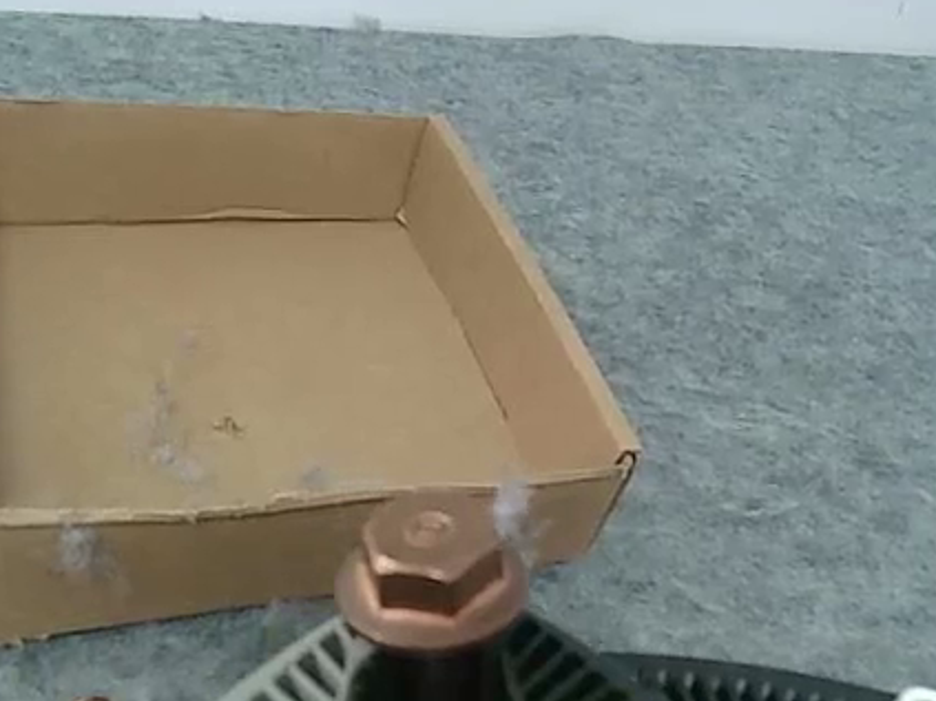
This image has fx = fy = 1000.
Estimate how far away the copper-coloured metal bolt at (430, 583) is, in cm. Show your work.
Real size: about 1.9 cm
Endpoints: (430, 494), (430, 653)
Size in the image = 653 - 494 = 159 px
Distance from the camera = focal length * real size / size in the image = 1000 * 1.9 / 159 = 11.9 cm
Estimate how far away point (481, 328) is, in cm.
28.7
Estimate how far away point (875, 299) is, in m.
0.384
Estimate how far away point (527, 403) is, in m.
0.266
